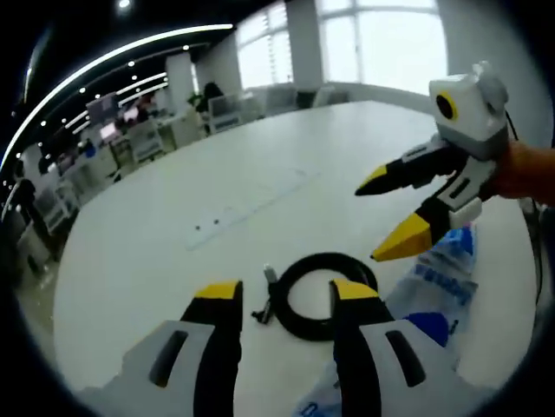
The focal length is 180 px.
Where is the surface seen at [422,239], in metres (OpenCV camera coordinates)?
(0.089, 0.023, 0.094)

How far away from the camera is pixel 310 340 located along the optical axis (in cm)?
13.5

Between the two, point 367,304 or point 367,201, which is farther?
point 367,201

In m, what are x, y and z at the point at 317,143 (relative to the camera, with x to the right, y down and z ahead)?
(0.097, -0.178, 0.524)

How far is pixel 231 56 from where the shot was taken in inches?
127.68

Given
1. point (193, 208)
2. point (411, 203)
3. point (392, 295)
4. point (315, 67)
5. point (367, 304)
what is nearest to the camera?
point (367, 304)

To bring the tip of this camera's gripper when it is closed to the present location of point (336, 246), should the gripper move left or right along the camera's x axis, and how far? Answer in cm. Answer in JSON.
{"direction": "right", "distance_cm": 6.7}

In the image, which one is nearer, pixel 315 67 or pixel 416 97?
pixel 416 97

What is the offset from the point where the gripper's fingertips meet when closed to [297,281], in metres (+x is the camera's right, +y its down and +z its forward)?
(0.017, 0.035, 0.066)

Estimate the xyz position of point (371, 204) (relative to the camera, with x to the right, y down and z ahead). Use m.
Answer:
(0.142, 0.001, 0.281)

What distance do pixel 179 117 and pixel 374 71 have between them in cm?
274.2

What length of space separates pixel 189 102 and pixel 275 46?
1839 millimetres

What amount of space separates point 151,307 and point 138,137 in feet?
9.109

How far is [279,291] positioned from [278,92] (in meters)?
2.412

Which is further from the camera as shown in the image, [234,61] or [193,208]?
[234,61]

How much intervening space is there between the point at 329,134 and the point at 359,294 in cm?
59.5

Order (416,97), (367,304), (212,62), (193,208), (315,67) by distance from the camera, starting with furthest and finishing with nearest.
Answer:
(212,62)
(315,67)
(416,97)
(193,208)
(367,304)

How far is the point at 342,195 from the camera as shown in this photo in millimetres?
309

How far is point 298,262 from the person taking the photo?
19.6 centimetres

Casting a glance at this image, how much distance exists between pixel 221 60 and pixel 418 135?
5.147 metres

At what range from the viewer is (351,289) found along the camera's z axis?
0.088 meters

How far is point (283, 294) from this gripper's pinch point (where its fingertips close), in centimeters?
5.8

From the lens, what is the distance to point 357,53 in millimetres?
1660

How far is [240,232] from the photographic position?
0.261 m

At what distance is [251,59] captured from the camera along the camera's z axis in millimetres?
2961

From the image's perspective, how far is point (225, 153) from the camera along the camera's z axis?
540 millimetres

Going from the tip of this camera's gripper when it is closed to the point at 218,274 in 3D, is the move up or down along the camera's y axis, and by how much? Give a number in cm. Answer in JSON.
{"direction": "down", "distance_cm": 3.6}
